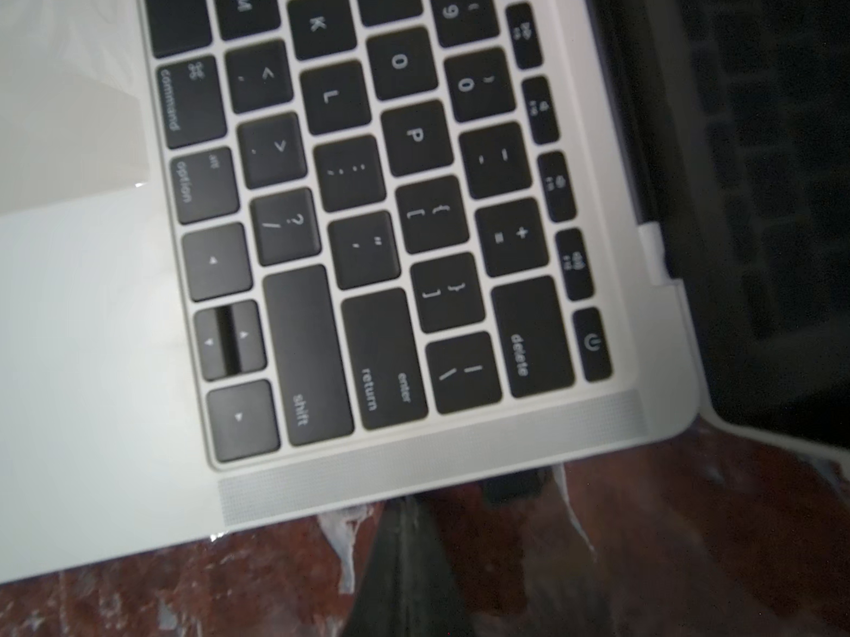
I want to point straight at the laptop. In my camera view, up or down?
up

How far should the hand move laterally to line up with the laptop?
left: 2.4 centimeters

Estimate the camera's range to the laptop.
around 9.2 centimeters

